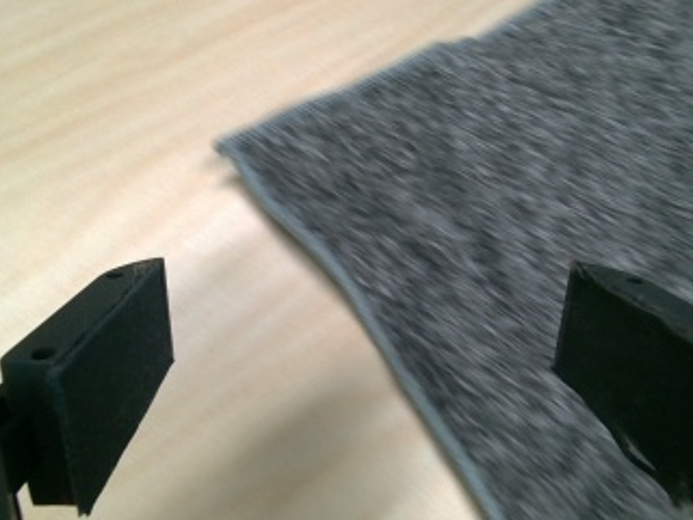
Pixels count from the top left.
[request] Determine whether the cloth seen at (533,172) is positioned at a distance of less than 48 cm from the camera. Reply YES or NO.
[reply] YES.
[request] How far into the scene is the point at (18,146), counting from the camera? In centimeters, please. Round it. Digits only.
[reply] 17
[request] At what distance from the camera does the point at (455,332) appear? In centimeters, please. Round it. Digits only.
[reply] 17
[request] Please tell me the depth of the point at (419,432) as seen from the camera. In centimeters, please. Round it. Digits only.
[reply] 15
